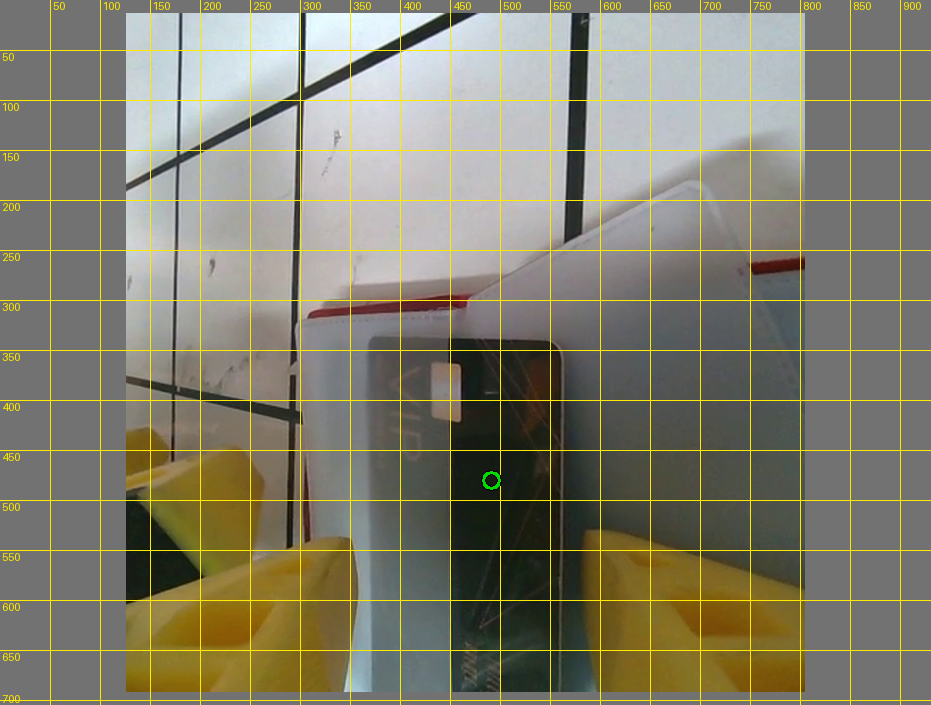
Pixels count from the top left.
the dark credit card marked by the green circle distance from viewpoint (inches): 4
